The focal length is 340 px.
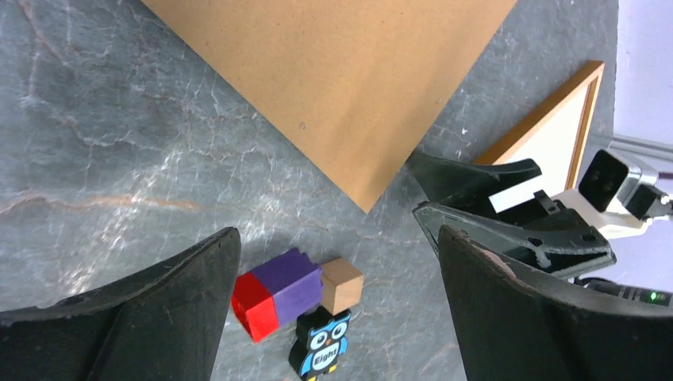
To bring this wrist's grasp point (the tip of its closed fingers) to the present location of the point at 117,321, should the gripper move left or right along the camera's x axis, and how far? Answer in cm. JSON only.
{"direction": "left", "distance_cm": 4.3}

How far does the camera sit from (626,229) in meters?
0.25

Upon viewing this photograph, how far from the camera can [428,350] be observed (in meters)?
0.52

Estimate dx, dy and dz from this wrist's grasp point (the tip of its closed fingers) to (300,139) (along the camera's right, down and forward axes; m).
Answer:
(-0.026, -0.053, 0.078)

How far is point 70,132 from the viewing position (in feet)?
0.49

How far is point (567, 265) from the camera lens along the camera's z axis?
224 millimetres

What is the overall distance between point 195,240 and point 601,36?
64.0 centimetres

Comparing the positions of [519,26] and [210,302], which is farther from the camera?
[519,26]

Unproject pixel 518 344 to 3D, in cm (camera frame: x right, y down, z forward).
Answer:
(4.2, 3.7, 8.2)

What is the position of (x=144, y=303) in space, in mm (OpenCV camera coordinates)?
(-45, 25, 76)

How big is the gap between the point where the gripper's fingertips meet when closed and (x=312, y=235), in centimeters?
12.4

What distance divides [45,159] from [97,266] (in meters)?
0.06

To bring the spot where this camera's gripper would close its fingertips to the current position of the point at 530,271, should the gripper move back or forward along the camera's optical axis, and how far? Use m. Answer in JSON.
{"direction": "back", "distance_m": 0.056}

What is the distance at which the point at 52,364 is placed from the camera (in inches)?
2.16

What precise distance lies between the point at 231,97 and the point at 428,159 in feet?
0.60

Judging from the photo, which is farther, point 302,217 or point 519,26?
point 519,26

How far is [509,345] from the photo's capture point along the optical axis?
0.09m

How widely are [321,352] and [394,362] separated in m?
0.20

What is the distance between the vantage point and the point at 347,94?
9.33 inches

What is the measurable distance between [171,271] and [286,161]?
5.60 inches

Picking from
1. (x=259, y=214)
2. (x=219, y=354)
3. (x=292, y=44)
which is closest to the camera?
(x=292, y=44)

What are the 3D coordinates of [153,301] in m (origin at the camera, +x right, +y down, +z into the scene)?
(-0.044, 0.026, 0.080)

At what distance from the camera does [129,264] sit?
187 millimetres

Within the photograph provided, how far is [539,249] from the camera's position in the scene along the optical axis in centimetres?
22.3

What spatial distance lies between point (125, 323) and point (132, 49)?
13.4 centimetres

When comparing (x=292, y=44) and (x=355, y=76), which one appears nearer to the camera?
(x=292, y=44)

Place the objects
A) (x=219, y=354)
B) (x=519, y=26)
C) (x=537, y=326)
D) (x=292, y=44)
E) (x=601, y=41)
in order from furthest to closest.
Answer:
(x=601, y=41) → (x=519, y=26) → (x=219, y=354) → (x=292, y=44) → (x=537, y=326)
